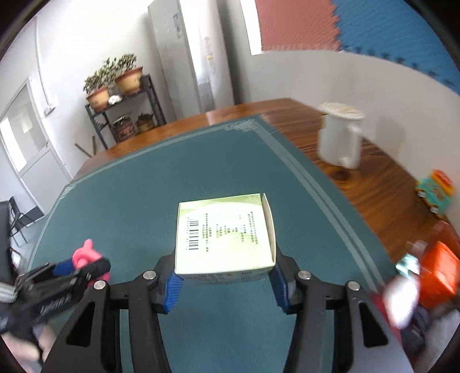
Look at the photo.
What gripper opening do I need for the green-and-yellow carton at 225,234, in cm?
5.4cm

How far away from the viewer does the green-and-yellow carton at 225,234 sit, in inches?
3.6in

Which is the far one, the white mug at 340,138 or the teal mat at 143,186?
the teal mat

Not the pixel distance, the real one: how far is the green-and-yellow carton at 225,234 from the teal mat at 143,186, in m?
0.300m

